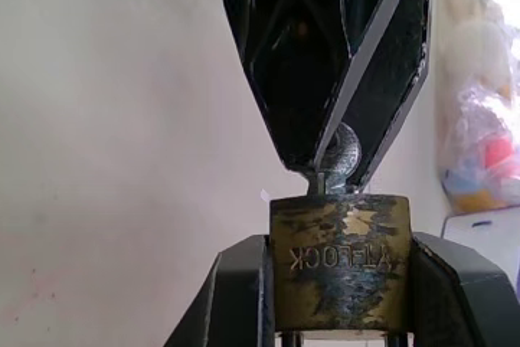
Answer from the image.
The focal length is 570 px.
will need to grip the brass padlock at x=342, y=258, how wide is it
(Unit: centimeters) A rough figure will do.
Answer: 2 cm
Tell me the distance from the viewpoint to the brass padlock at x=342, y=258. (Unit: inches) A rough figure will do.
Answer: 4 in
